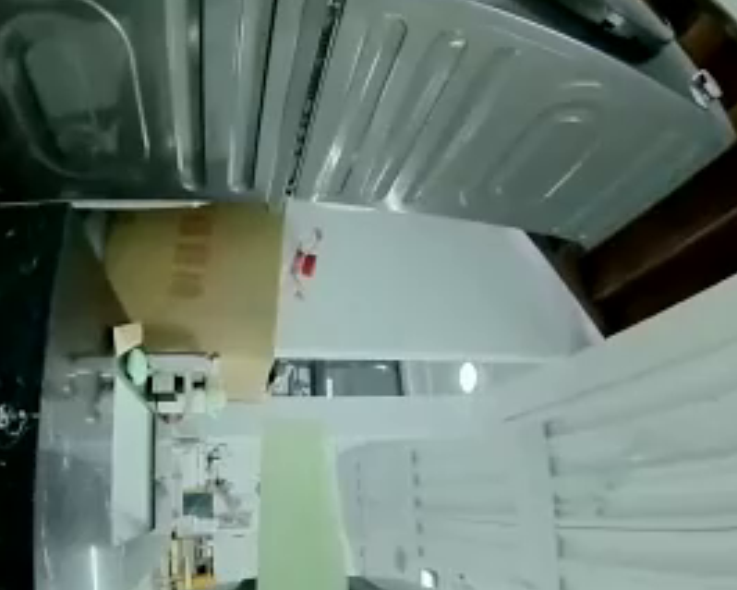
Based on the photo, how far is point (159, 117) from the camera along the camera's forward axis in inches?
25.41

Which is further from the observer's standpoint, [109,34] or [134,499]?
[134,499]

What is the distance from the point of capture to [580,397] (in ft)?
6.555

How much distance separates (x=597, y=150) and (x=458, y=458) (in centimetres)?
316.4

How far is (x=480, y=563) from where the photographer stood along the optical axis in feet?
9.559

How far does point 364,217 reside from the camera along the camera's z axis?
1981 millimetres

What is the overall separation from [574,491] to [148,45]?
2.711m

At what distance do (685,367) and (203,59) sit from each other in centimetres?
193.4

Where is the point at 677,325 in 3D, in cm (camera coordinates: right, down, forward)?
(123.8, 7.2, 153.2)

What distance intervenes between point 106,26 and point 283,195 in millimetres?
463

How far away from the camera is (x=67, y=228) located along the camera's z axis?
1.381 feet

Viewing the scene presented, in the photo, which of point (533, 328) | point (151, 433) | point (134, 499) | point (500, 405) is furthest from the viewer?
point (500, 405)

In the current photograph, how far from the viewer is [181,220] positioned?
1.048 m

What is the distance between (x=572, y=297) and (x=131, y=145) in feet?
7.102

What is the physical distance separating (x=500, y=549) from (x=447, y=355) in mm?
1921

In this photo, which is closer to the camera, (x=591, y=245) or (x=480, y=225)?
(x=591, y=245)

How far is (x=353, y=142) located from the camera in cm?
76.7

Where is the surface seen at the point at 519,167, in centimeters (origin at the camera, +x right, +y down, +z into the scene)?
(30.8, -26.4, 86.0)

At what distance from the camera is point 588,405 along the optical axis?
210.2 cm

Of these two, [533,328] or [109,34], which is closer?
[109,34]

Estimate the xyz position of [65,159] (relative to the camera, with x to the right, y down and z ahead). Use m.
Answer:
(-0.552, -0.283, 0.668)

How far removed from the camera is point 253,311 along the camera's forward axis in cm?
100.9

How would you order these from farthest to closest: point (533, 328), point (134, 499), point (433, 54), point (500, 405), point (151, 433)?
point (500, 405) > point (533, 328) > point (151, 433) > point (134, 499) > point (433, 54)
